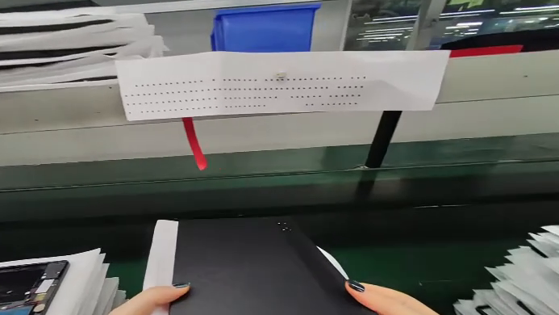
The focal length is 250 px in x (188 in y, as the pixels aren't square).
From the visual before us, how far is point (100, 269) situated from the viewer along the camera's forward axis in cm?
24.2

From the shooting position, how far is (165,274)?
188 millimetres

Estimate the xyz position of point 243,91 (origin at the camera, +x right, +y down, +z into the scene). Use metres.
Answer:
(-0.036, -0.077, 0.247)

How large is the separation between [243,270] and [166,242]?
0.322ft

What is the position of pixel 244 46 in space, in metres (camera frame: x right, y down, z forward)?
(-0.086, -0.307, 0.614)

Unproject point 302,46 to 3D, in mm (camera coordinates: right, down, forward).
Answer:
(35, -302, 640)

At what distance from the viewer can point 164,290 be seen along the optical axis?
0.499 feet

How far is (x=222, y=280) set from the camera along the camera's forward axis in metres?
0.191

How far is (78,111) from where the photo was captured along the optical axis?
23.5cm

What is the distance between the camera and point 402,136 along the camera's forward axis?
1712 mm

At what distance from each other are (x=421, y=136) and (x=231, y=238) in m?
1.746

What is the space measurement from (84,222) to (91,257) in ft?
2.837

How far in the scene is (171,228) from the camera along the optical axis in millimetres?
276

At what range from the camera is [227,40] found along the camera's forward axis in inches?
23.37

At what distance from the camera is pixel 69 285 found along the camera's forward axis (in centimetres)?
20.2

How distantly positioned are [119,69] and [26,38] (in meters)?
0.081
